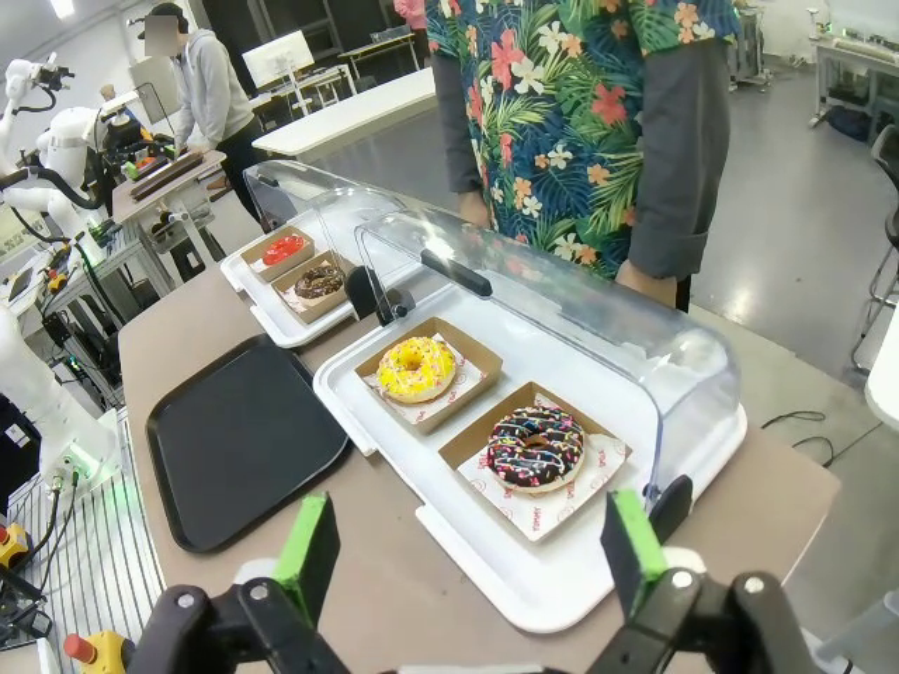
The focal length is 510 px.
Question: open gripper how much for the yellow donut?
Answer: 9.4 centimetres

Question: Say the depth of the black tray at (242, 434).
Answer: 64.1 centimetres

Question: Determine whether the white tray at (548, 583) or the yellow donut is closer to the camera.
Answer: The white tray

